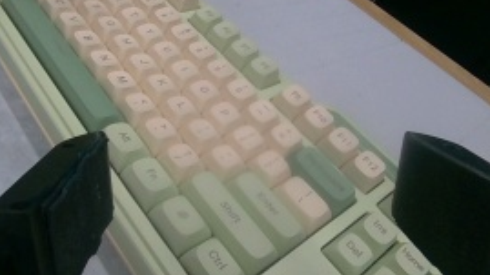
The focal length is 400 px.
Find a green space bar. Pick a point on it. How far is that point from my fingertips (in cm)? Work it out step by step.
Where the fingertips would meet: at (252, 166), depth ≈ 11.2 cm
Green space bar: at (86, 97), depth ≈ 19.2 cm
Ahead = object depth - fingertip depth = 19.2 - 11.2 = 8.0 cm
Right of the fingertips ≈ -7.4 cm
Down from the fingertips ≈ -2.9 cm
Distance = sqrt(ahead^2 + right^2 + down^2) = sqrt(8.0^2 + (-7.4)^2 + (-2.9)^2) = 11.3 cm
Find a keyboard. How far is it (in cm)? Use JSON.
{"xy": [283, 274], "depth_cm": 16.4}
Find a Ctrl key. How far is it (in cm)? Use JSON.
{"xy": [212, 268], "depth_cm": 15.1}
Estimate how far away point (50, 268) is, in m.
0.069
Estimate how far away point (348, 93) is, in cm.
32.4
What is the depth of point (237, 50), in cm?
24.6
